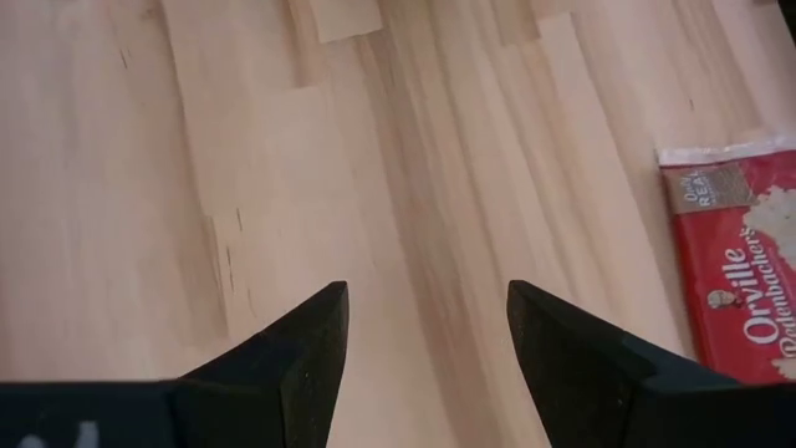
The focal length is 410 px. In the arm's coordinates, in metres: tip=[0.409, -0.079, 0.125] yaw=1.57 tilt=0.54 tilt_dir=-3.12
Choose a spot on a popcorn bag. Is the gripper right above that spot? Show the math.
Popcorn bag: at (730, 184)
Going straight down, the gripper lands at: (417, 298)
Offset right in the picture ≈ 0.182 m
Offset up in the picture ≈ 0.065 m
Picture right, in the arm's axes = (cos(yaw), sin(yaw)) = (cos(1.57), sin(1.57)) = (0.001, 1.000)
Picture up, in the arm's axes = (-sin(yaw), cos(yaw)) = (-1.000, 0.001)
Move = offset right × picture right + offset up × picture up = 0.182 × (0.001, 1.000) + 0.065 × (-1.000, 0.001) = (-0.065, 0.182) m
New position = tip + move = (0.409, -0.079) + (-0.065, 0.182) = (0.344, 0.103) m
Distance to move = √((-0.065)² + 0.182²) = 0.193 m
Lined up (within 0.02 m)? 0.193 ≥ 0.02, so no
